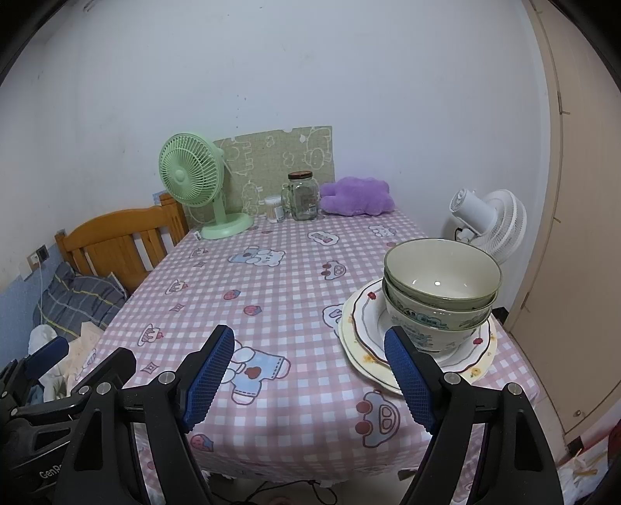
Input: What length does the purple plush toy have (cm)? Reply in plain English.
Output: Measured along its longest side, the purple plush toy is about 21.6 cm.
Input: quick check: the purple plush toy or the bowl seen at (x=438, y=272) closer to cam? Reply in plain English.
Output: Of the purple plush toy and the bowl seen at (x=438, y=272), the lower depth value goes to the bowl.
Input: Please tell me the depth of the plate seen at (x=473, y=356) as seen from the camera. (Unit: cm) Reply in plain English.
Output: Relative to the camera, the plate seen at (x=473, y=356) sits at a depth of 19.8 cm.
